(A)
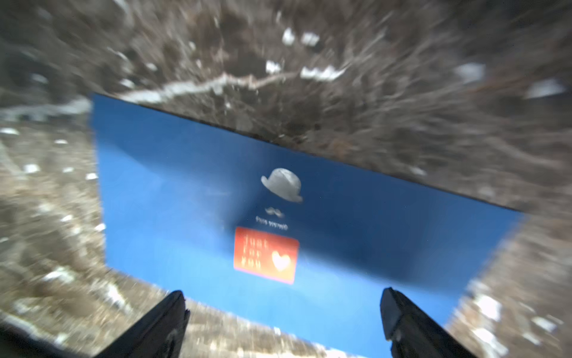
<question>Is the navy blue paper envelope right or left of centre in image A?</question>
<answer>left</answer>
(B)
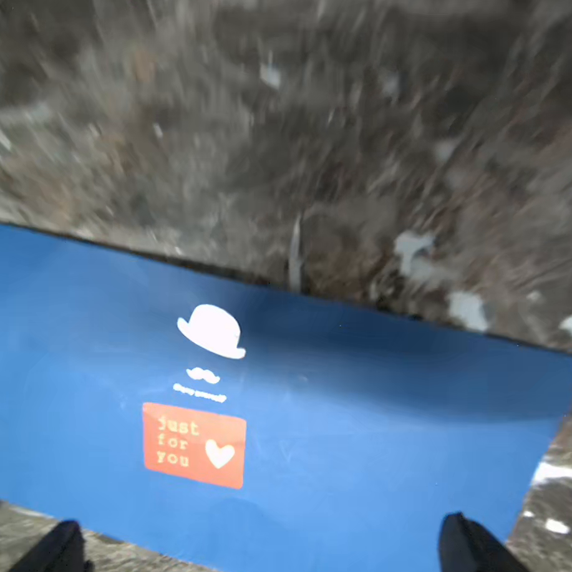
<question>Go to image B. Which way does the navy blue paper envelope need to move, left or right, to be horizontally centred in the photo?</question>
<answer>left</answer>
